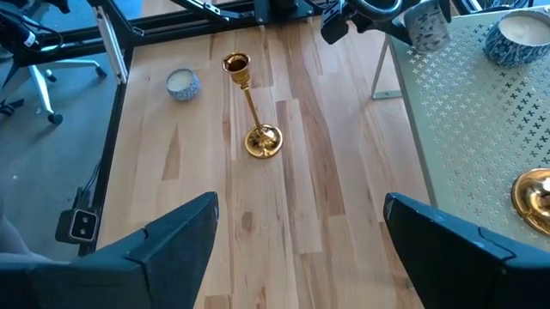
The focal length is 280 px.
What's the along-axis gap between the gripper tips and the gold holder seen at 264,136?
A. 1225 mm
B. 675 mm
C. 372 mm
Answer: C
gripper axis vs the gold holder seen at 264,136: inside 40 mm?
A. Yes
B. No
Answer: B
